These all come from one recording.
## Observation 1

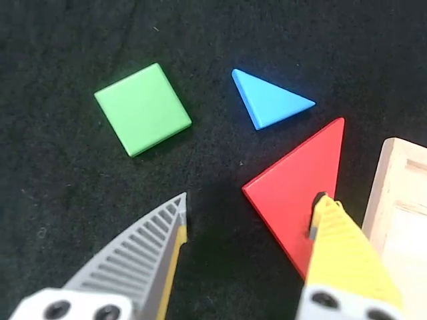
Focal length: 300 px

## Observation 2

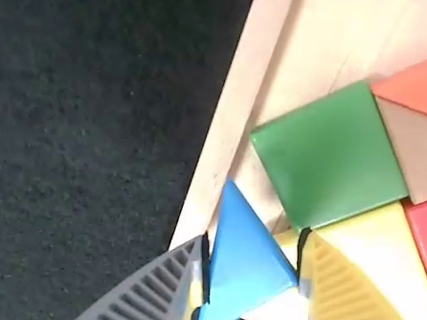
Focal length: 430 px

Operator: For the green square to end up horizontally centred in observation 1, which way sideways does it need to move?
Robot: right
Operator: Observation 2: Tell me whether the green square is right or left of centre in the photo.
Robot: right
